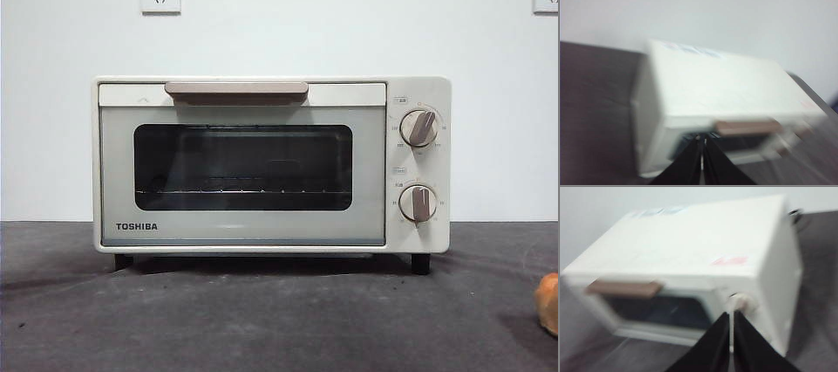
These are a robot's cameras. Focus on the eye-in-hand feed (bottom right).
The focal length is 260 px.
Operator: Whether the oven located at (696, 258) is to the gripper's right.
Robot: Nope.
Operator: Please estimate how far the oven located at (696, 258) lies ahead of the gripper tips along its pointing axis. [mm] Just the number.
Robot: 233
